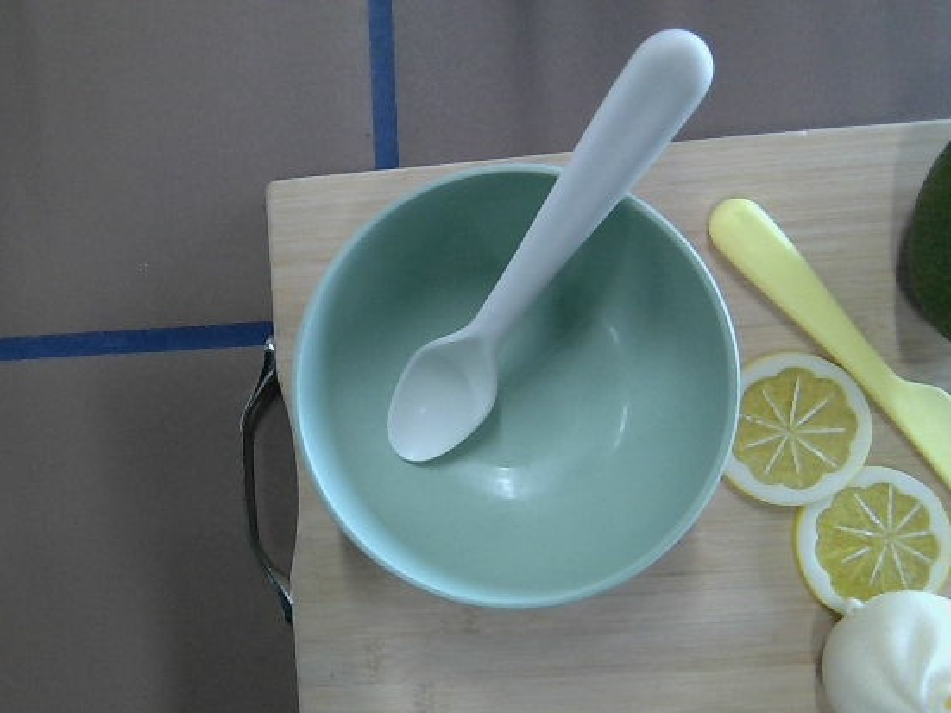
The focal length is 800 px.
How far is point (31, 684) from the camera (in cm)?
34.9
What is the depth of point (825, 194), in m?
0.309
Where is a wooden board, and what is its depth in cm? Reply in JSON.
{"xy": [537, 693], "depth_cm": 31.9}
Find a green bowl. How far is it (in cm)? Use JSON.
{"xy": [606, 432], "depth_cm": 28.5}
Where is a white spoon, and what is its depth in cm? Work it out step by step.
Pixel: (553, 225)
Edge pixels: (399, 454), (703, 39)
Span in pixels = √((703 − 399)² + (454 − 39)²) = 514 px
Real span ≈ 16.2 cm
Depth = focal length × real span / span in pixels = 800 × 16.2 / 514 = 25.2 cm
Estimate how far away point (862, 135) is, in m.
0.308
